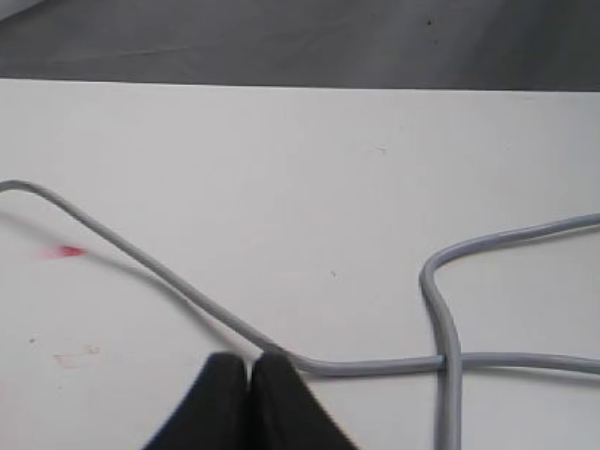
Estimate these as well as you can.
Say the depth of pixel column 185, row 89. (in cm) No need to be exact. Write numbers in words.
Sixty-seven centimetres.

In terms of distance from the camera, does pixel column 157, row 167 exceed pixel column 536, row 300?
Yep.

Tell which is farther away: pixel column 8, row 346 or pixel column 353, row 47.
Pixel column 353, row 47.

